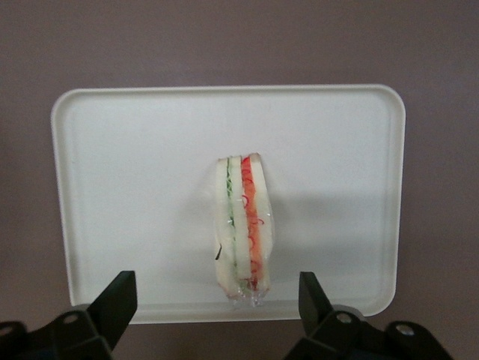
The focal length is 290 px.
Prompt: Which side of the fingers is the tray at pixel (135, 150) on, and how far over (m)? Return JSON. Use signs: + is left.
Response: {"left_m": 0.103}

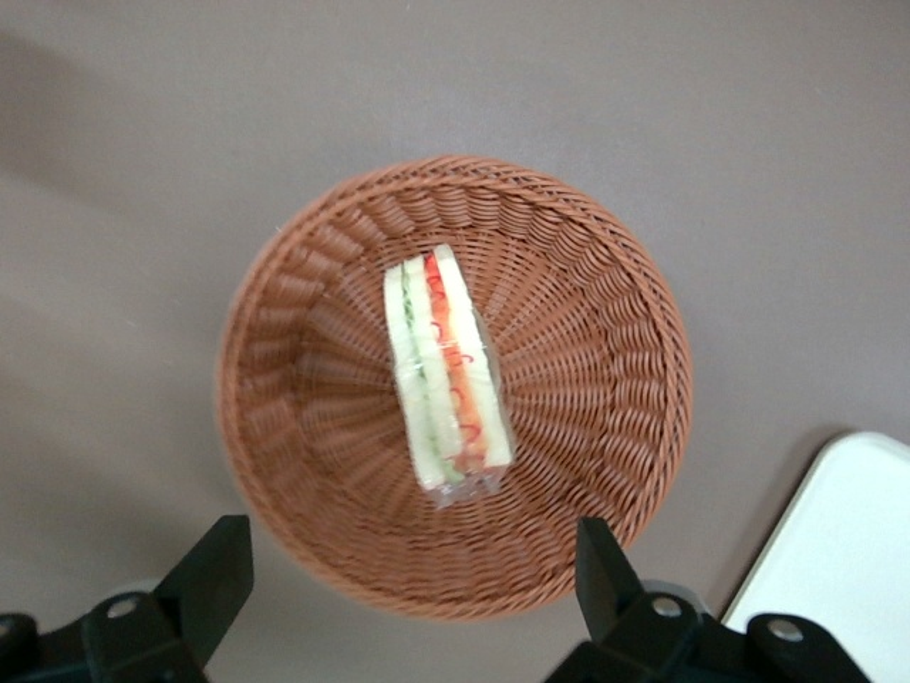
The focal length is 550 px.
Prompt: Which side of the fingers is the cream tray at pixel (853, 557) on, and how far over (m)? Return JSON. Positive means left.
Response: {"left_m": -0.309}

